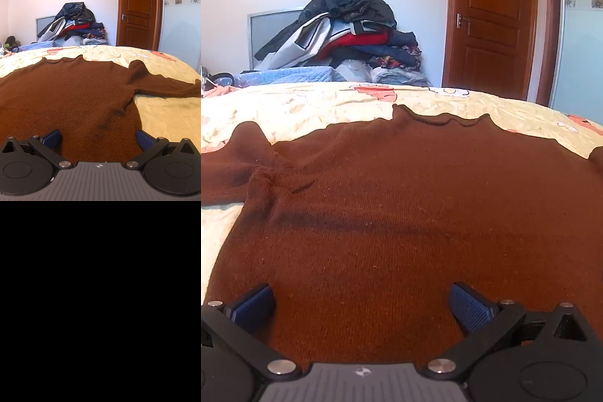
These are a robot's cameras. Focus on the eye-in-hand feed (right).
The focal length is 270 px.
measured distance the point at (276, 286) to the brown wooden door seen at (490, 33) (m) ... 2.814
direct distance the small sweater seen at (403, 204)–the point at (440, 4) (m) ... 2.615
3D dist the point at (334, 206) to the point at (491, 22) (m) ... 2.765
farther of the brown wooden door seen at (490, 33) and the small sweater seen at (403, 204) ... brown wooden door
